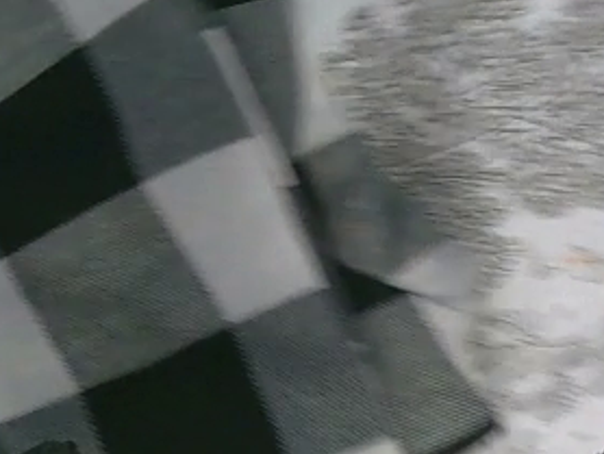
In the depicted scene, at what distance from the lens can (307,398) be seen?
0.658ft

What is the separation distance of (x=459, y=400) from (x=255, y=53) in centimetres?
9.7

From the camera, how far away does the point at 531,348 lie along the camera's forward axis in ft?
0.719

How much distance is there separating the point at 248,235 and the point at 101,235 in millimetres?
35

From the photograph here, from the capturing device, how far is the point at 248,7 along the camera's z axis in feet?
0.674

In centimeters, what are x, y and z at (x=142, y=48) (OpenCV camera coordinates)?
(-3.7, -4.1, 20.6)

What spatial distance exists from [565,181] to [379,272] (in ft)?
0.179

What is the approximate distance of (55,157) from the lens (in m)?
0.206

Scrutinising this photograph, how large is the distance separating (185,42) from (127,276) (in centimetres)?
5.6

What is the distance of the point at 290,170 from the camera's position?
0.675ft

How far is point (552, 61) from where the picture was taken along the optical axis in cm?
21.2

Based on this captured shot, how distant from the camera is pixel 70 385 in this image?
0.201 m

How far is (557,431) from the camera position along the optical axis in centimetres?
21.9

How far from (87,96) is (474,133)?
0.094 metres

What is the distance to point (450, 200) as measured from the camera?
0.220 m

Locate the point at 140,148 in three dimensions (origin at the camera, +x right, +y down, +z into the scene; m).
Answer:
(-0.037, -0.017, 0.202)

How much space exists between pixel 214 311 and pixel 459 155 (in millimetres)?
74

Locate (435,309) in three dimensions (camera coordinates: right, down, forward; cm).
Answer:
(3.3, 2.0, 20.5)
